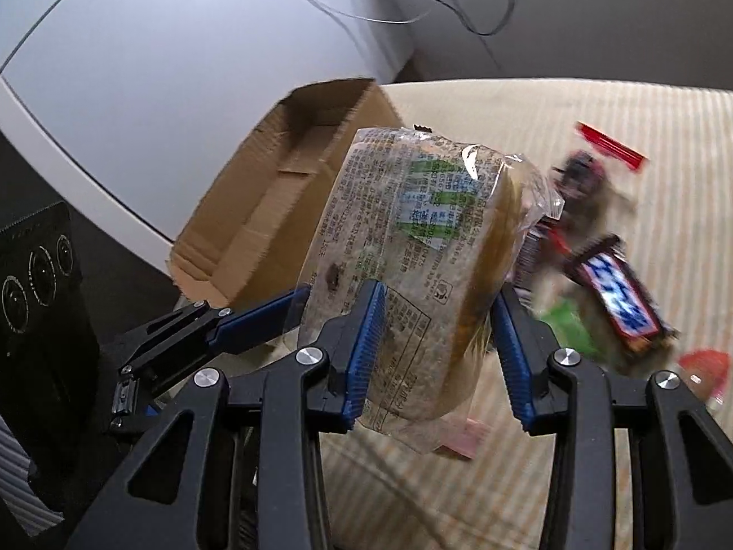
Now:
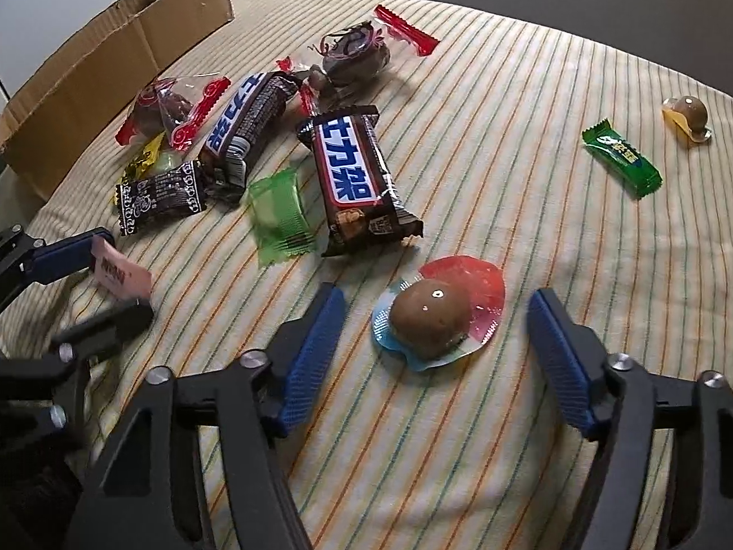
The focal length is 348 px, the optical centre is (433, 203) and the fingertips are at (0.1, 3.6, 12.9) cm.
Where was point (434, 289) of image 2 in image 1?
[692, 375]
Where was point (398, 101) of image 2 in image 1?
[625, 218]
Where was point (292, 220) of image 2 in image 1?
[586, 346]
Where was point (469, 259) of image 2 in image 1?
[710, 350]
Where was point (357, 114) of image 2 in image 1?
[609, 248]
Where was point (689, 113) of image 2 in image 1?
out of view
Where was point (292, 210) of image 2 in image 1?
[584, 339]
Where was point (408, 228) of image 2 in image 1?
[668, 336]
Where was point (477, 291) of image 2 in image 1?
[716, 370]
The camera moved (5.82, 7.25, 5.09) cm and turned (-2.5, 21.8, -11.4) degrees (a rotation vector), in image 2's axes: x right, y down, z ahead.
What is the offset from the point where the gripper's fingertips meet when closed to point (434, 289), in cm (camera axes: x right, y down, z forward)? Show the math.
Match in image 1: (692, 375)
Lens distortion: too large to triangulate
Depth ≈ 10.7 cm
Right of the camera = (x - centre x) · depth / focal length = (434 - 433) · 10.7 / 348 = 0.0 cm
Down from the camera = (y - centre y) · depth / focal length = (289 - 203) · 10.7 / 348 = 2.6 cm
Offset = (right, down, depth) - fingertips = (0.0, 2.6, 10.7) - (0.1, 3.6, 12.9) = (-0.1, -1.0, -2.2) cm
Between the fingers? maybe
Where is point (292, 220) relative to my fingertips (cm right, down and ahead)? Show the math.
Match in image 1: (586, 346)
Lens distortion: too large to triangulate
Depth ≈ 13.6 cm
Right of the camera ≈ -5.9 cm
Down from the camera ≈ 0.7 cm
Offset = (right, down, depth) - fingertips = (-5.9, 0.7, 13.6) - (0.1, 3.6, 12.9) = (-6.0, -2.9, 0.7) cm
Between the fingers? no
